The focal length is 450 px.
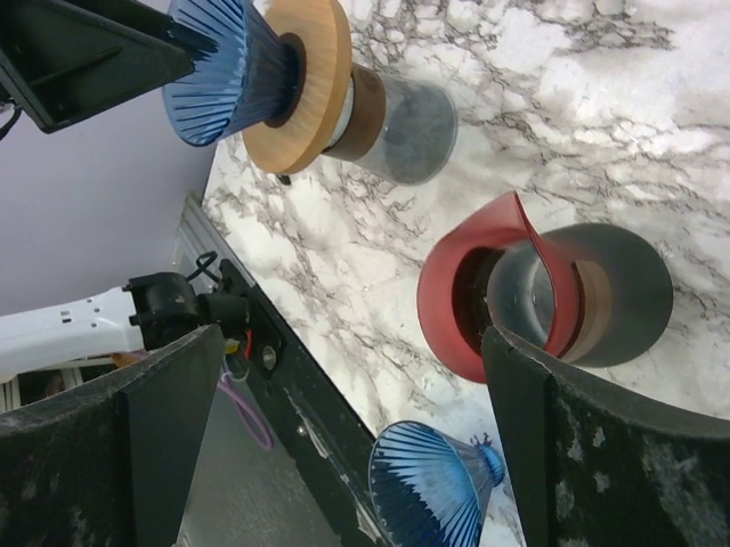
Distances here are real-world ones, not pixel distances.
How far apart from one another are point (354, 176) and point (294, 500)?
15.24 inches

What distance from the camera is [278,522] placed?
1.836 ft

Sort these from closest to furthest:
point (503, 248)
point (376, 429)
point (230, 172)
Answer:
point (503, 248), point (376, 429), point (230, 172)

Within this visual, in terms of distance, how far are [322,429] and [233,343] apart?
199 mm

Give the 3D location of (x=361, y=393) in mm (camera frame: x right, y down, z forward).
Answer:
(-8, 118, 451)

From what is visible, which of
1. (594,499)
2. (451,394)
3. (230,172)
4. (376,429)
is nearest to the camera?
(594,499)

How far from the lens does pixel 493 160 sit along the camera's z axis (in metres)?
0.341

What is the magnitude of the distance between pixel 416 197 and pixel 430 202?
0.017m

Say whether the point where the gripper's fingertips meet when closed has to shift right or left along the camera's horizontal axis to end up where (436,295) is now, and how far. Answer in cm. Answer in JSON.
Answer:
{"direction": "right", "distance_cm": 4.0}

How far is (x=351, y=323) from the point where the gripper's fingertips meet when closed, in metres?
0.314

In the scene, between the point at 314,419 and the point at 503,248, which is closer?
the point at 503,248

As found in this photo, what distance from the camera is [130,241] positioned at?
2.532 ft

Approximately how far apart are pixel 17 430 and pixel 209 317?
0.514 meters

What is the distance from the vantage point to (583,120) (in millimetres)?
292

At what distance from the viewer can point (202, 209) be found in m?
0.741

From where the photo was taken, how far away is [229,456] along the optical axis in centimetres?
66.1

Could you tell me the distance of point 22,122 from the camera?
59.0 centimetres

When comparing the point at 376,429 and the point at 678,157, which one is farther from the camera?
the point at 376,429

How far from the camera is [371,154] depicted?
339 mm

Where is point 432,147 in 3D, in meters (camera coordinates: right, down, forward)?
(0.054, -0.108, 0.372)

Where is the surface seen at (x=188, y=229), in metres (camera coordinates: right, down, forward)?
(-0.316, -0.083, 0.783)

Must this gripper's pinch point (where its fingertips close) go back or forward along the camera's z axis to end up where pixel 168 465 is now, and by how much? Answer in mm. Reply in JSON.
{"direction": "back", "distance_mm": 40}

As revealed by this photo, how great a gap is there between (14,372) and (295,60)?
42.2 centimetres

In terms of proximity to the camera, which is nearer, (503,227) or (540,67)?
(503,227)

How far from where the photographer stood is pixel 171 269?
2.757 ft

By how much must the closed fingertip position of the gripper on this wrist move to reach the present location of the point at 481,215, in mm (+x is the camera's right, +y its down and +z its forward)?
(57, -47, 52)

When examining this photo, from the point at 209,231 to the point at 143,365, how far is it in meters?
0.649
